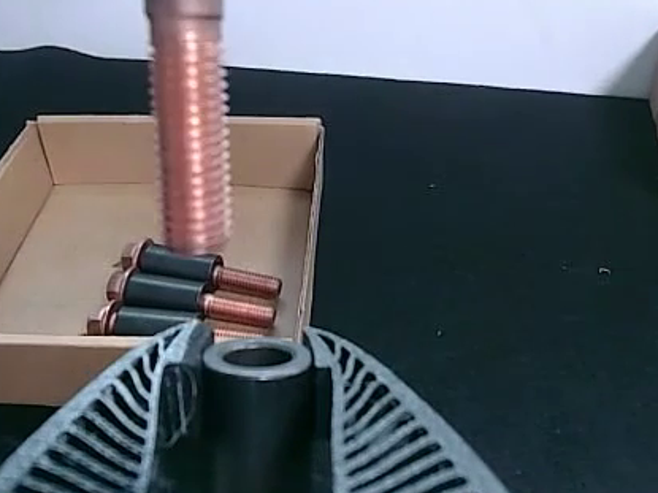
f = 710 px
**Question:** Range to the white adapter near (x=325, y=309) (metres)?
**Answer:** not in the image

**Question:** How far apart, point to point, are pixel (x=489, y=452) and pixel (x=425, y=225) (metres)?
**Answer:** 0.132 meters

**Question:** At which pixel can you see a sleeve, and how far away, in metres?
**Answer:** (x=254, y=439), 0.117 meters

